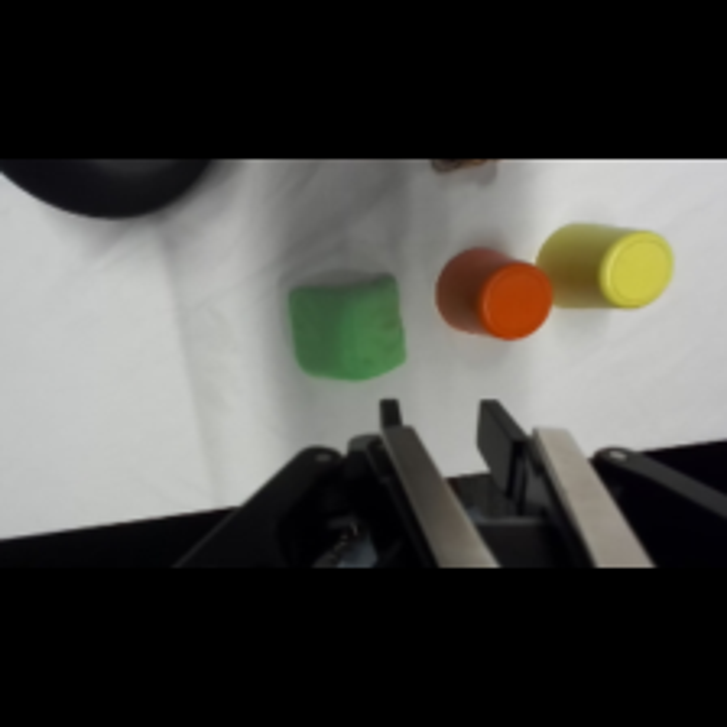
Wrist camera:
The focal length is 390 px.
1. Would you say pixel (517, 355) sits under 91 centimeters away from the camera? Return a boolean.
true
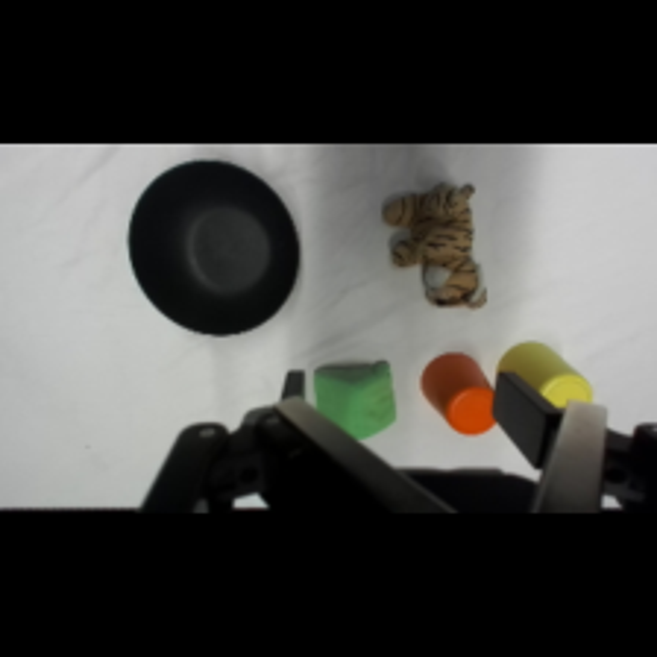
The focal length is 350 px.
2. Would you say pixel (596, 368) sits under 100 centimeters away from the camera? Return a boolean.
true
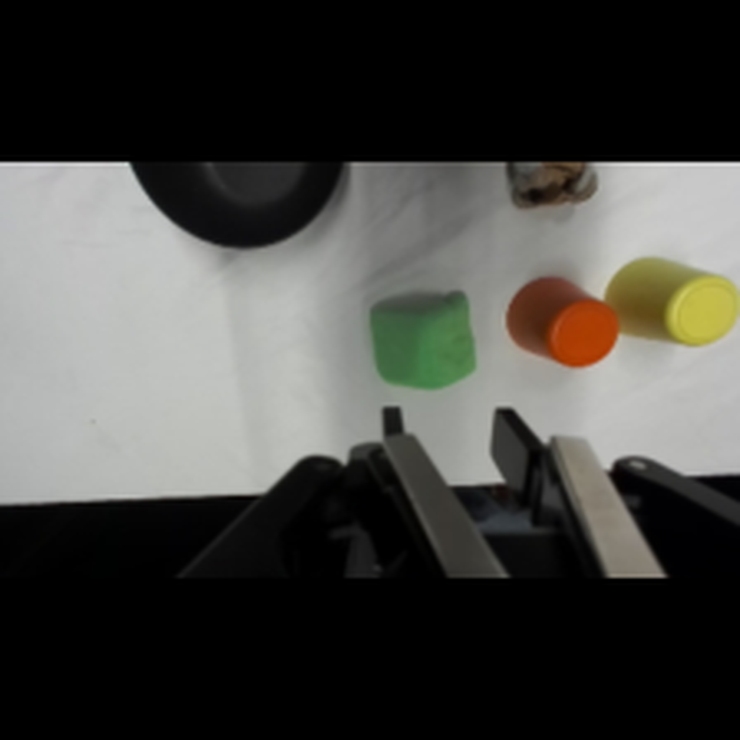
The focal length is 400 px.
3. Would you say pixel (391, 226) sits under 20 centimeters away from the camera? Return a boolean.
false
